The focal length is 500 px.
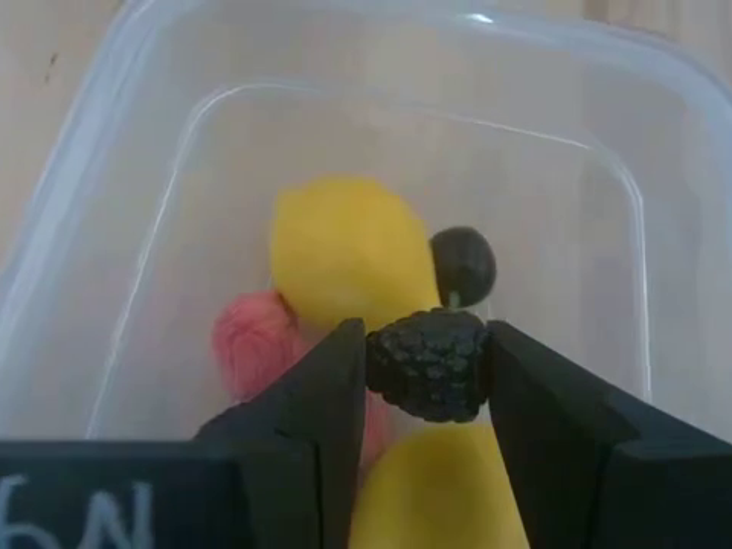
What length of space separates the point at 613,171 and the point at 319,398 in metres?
0.187

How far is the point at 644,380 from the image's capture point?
178 millimetres

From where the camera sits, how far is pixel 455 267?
14.3cm

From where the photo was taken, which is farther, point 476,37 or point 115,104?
point 476,37

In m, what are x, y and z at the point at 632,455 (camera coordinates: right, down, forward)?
(0.031, 0.021, 0.057)

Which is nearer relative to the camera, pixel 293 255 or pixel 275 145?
pixel 293 255

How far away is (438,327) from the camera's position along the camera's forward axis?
0.099m

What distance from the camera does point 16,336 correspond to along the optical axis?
0.498 ft

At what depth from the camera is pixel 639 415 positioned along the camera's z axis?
0.219 ft

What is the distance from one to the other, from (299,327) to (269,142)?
0.090 metres

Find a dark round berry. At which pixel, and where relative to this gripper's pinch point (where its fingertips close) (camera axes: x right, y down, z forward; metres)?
[464, 263], offset (0.017, -0.022, 0.035)

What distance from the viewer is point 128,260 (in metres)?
0.165

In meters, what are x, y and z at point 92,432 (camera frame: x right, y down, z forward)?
(-0.081, 0.046, 0.146)

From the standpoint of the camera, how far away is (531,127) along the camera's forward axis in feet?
0.685

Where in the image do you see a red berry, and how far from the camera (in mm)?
(250, 339), 122 mm

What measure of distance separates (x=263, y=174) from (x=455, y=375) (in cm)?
11.8

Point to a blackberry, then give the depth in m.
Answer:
(424, 363), 0.096 m

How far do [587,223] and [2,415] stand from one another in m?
0.210

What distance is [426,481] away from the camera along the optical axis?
11.7 centimetres

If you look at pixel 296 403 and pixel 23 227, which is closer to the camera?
pixel 296 403
